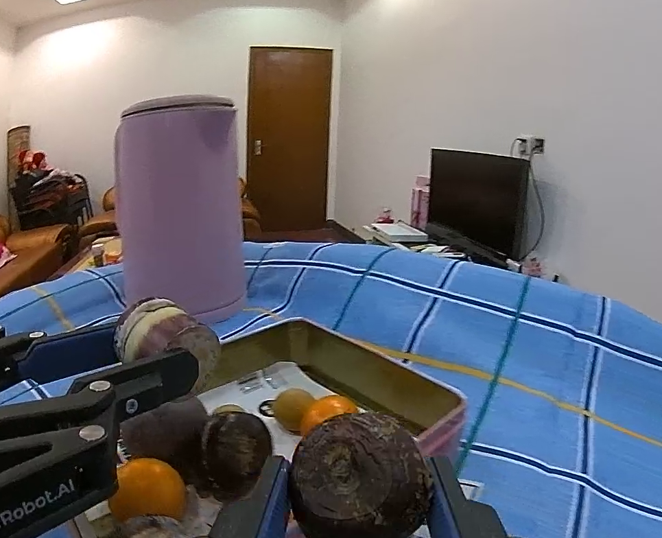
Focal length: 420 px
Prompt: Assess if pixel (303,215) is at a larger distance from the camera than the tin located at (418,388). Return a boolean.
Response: True

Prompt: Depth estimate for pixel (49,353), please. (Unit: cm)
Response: About 14.3 centimeters

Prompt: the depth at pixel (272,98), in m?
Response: About 4.121 meters

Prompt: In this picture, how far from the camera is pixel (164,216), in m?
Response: About 0.375 meters

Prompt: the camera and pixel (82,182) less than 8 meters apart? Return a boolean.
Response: True

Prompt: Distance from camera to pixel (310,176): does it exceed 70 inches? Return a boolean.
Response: True

